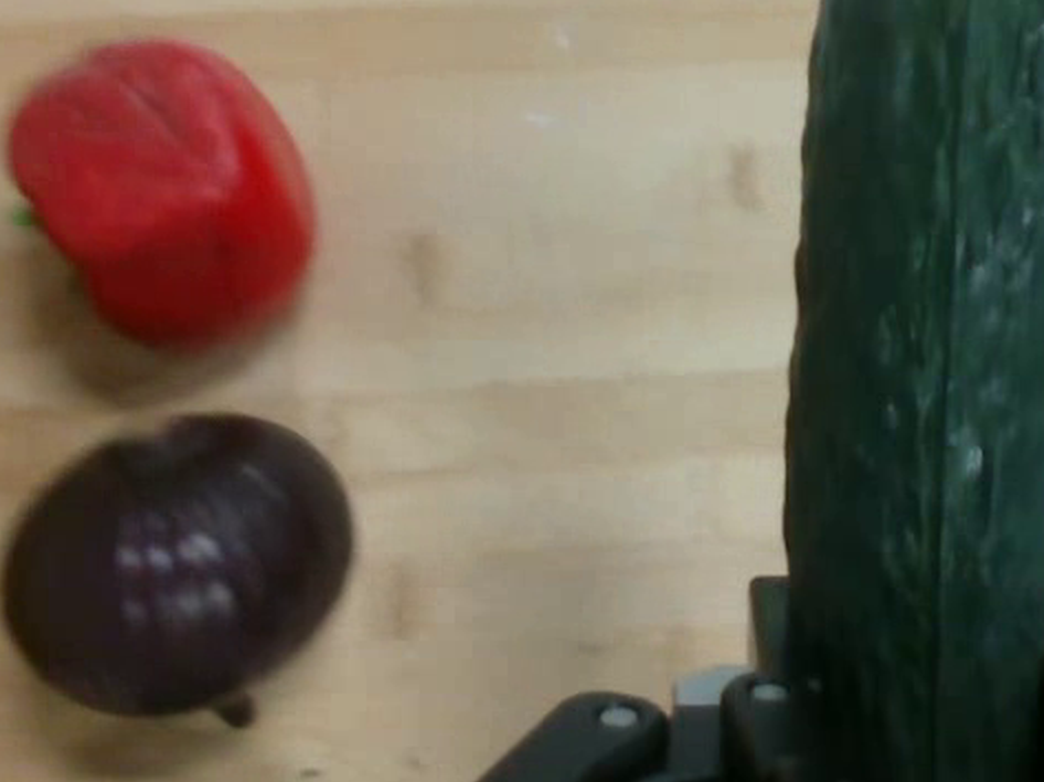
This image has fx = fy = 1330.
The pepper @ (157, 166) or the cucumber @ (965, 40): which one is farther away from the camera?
The pepper.

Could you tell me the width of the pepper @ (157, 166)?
About 6.3 centimetres across.

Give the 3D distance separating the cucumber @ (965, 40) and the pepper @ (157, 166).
That's roughly 25.5 centimetres.

